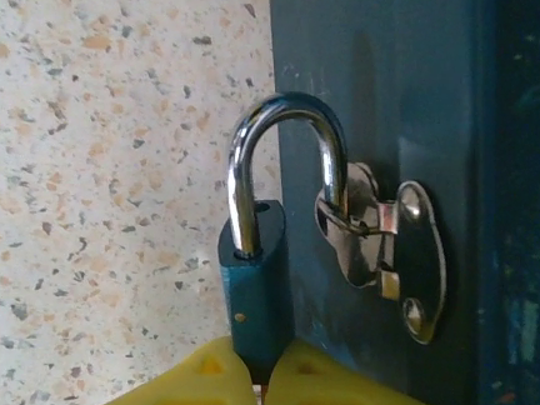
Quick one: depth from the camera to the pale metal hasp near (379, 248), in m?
0.079 m
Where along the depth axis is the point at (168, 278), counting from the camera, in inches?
4.9 in
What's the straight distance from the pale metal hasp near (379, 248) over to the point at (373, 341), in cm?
2.0 cm
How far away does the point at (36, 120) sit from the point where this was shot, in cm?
10.8 cm
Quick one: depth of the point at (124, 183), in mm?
116 mm
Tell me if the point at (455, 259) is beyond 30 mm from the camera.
Yes
